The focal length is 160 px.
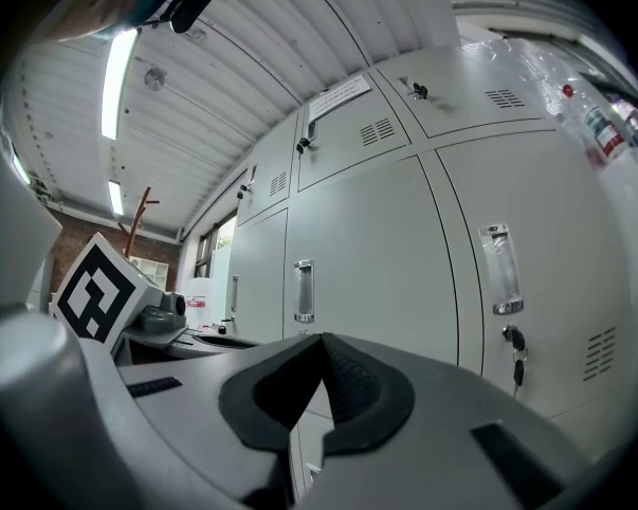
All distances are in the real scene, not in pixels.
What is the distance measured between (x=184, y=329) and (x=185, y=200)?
11.739 ft

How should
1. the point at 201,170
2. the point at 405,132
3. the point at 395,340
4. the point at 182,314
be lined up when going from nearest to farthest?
the point at 182,314 → the point at 395,340 → the point at 405,132 → the point at 201,170

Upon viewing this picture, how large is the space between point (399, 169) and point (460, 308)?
22.3 centimetres

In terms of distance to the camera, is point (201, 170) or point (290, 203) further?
point (201, 170)

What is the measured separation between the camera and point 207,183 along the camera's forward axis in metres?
2.196

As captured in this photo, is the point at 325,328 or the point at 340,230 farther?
the point at 340,230

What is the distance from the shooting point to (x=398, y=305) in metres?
0.191

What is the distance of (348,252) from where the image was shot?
253 mm

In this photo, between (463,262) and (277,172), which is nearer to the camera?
(463,262)

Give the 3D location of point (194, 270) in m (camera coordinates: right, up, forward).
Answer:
(-2.891, -0.352, 3.155)

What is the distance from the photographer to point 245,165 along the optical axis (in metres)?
1.756

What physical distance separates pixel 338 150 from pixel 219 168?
2.421 m

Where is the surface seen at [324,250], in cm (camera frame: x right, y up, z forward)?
(0.9, 0.8, 28.3)

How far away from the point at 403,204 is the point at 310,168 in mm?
248

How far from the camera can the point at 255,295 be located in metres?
0.377

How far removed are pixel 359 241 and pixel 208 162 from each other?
8.407 feet

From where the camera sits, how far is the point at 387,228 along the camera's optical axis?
0.223 m

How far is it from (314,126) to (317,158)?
159 millimetres

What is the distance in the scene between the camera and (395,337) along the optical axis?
0.183m

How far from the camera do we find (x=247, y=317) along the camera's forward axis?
38.3 cm

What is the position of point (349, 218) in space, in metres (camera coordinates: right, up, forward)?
(0.052, 0.063, 0.266)

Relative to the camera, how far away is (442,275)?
0.167 m

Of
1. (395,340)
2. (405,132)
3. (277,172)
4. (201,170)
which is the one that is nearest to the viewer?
(395,340)
